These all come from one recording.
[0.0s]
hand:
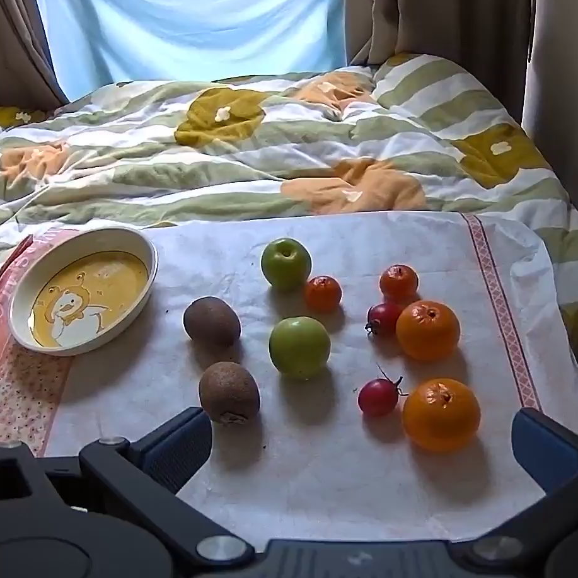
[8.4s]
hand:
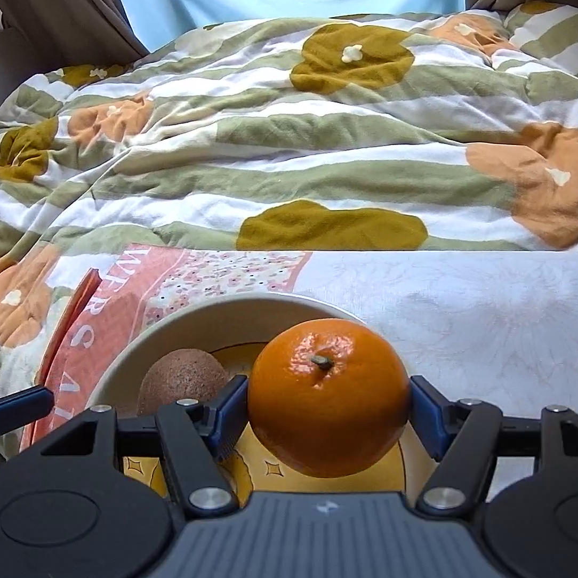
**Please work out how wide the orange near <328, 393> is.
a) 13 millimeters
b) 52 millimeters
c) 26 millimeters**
b)

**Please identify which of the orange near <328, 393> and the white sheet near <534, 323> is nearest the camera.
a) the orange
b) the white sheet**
a)

